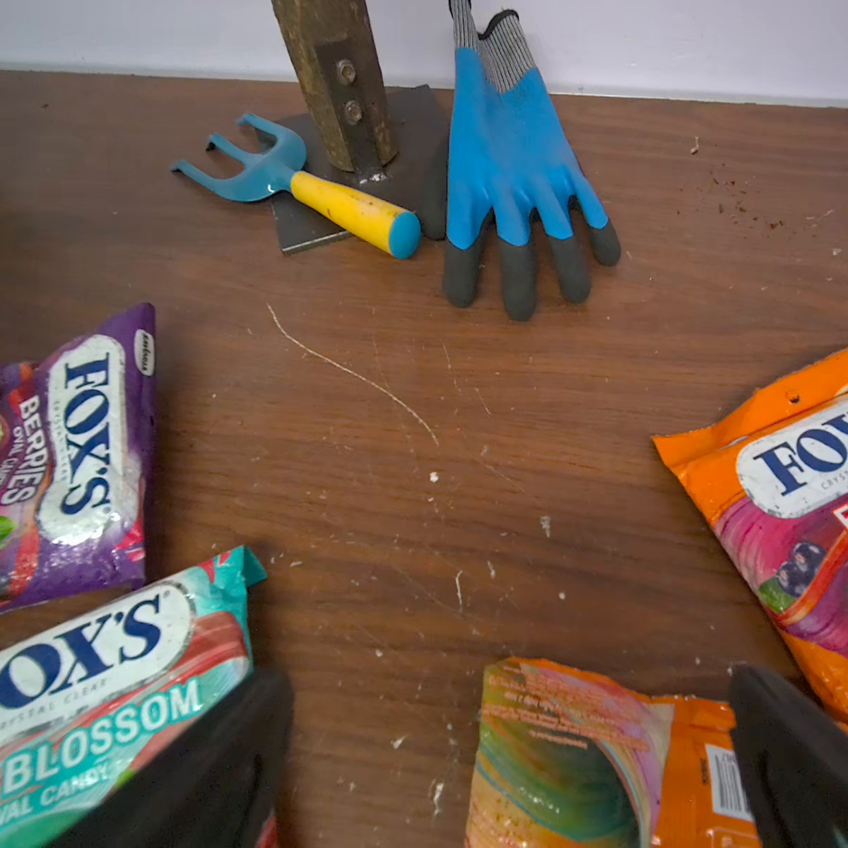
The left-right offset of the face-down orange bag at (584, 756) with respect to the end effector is 0.031 metres right.
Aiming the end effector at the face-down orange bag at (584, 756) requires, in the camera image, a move down.
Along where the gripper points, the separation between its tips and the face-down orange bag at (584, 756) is 0.035 metres.
